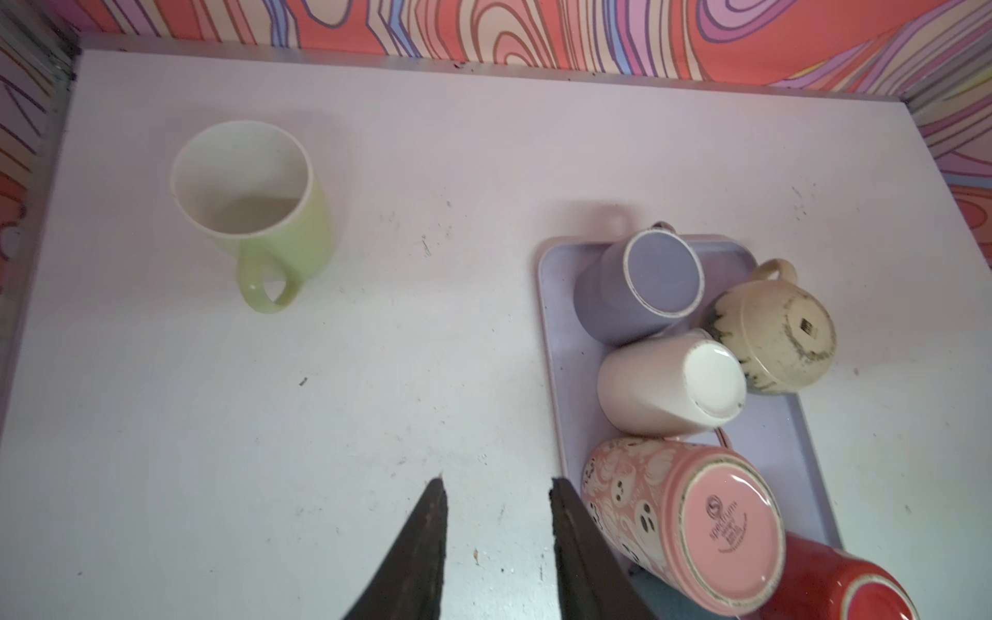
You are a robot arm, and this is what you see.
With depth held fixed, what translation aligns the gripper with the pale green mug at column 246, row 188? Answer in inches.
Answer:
Left by 7.7 in, then up by 1.7 in
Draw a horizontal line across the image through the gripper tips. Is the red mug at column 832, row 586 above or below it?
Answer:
Below
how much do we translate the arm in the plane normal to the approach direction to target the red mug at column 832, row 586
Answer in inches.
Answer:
Right by 9.4 in, then down by 7.6 in
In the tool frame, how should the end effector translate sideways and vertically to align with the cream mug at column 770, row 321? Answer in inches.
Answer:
Right by 9.1 in, then down by 2.2 in
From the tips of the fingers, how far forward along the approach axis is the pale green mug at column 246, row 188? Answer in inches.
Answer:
Around 8.8 in
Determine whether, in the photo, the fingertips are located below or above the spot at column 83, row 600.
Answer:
Above
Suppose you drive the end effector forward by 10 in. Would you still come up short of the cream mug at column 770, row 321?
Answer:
No
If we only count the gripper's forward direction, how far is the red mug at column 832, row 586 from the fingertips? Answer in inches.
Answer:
Around 2.9 in
